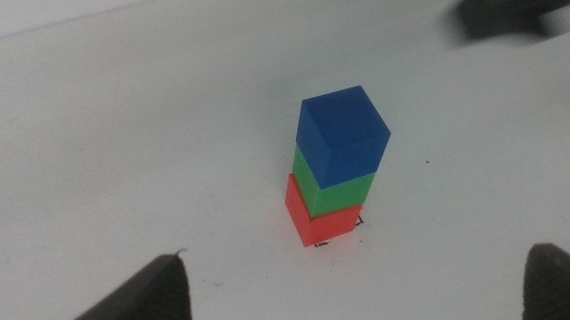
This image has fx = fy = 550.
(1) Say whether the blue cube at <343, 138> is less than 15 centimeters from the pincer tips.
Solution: no
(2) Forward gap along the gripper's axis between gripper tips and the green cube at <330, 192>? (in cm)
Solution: about 28 centimeters
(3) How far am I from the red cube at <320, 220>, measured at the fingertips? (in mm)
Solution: about 339 millimeters
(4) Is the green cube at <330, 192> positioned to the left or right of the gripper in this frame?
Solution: left
